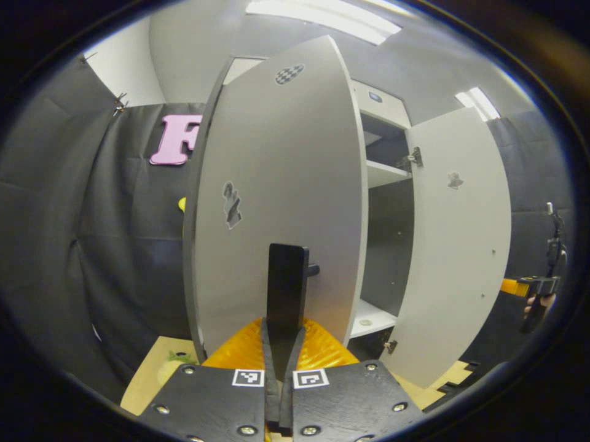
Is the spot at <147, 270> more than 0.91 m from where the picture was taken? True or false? False.
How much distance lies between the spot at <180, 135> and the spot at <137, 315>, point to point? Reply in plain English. Around 0.736 m.
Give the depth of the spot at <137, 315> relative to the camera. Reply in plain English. It's about 0.434 m away.
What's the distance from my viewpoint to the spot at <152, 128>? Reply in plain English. Roughly 0.499 m.
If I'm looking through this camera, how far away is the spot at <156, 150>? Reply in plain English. Its depth is about 0.504 m.
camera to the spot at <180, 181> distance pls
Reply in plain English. About 0.537 m.
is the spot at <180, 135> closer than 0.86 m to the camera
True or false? True.
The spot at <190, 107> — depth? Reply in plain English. Maybe 0.560 m.
